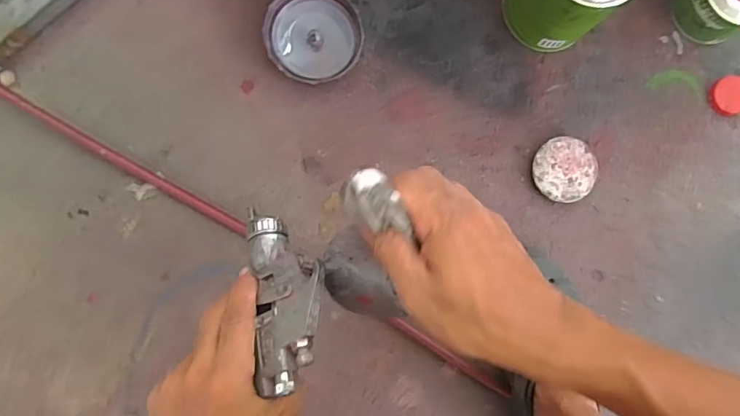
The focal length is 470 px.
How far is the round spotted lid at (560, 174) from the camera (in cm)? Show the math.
Opposite edges: (564, 135), (564, 204)
Physical span ≈ 8.3 cm
Apparent span = 204 − 135 = 69 px
Distance from the camera = focal length × physical span ÷ apparent span = 470 × 8.3 ÷ 69 = 56.5 cm
